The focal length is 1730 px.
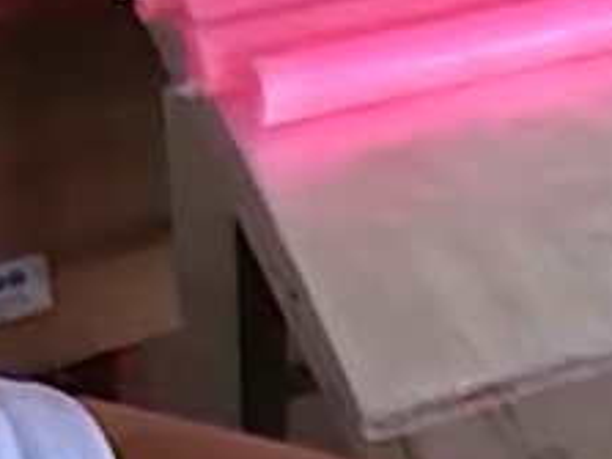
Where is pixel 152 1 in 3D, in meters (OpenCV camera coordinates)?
(-0.056, -0.082, 0.623)

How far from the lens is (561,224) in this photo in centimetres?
54.6

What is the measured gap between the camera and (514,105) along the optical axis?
0.611 meters

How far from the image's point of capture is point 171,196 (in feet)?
3.525

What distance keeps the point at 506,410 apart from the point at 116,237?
25.31 inches

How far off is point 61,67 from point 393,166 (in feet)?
1.438

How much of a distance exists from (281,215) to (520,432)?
4.39 inches

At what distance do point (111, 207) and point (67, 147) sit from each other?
0.061m

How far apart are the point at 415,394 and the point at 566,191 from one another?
10.1 cm

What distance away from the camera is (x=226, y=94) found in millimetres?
593

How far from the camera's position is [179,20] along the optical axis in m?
0.617

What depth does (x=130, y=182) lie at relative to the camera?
104.9 cm

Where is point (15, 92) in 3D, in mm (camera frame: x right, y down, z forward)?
(-168, -79, 997)

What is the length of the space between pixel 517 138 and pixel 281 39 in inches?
3.50

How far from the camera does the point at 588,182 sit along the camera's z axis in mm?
562

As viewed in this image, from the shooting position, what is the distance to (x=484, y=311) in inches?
20.63

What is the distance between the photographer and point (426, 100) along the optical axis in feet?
1.981

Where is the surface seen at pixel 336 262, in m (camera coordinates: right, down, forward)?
(0.009, 0.010, 0.536)
